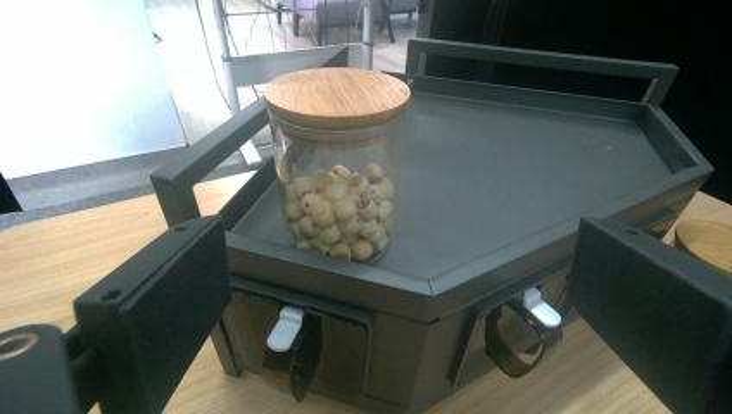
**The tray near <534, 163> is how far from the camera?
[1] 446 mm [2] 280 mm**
2

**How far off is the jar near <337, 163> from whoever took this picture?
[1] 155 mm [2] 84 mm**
1

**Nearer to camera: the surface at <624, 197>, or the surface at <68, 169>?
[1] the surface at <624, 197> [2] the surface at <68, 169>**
1

